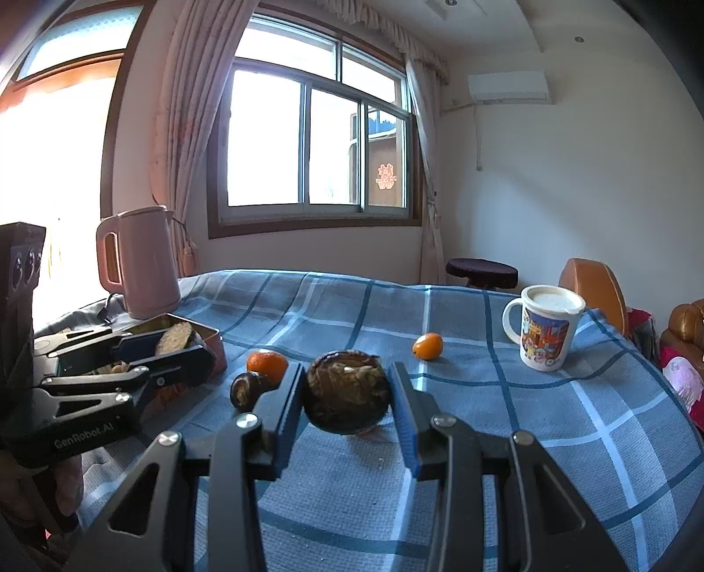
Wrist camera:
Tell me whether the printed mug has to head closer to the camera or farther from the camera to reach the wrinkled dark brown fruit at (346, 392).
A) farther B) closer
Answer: B
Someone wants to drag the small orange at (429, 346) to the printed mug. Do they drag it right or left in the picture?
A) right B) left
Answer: A
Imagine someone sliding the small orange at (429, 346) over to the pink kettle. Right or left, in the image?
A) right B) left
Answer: B
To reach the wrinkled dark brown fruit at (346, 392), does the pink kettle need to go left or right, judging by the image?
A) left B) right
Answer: B
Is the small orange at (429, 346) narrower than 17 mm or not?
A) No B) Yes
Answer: A
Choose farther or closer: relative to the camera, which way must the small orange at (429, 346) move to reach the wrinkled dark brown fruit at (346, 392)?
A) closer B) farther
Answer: A
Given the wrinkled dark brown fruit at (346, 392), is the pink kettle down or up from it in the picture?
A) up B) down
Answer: A
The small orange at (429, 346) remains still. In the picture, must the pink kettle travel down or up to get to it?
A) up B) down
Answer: B
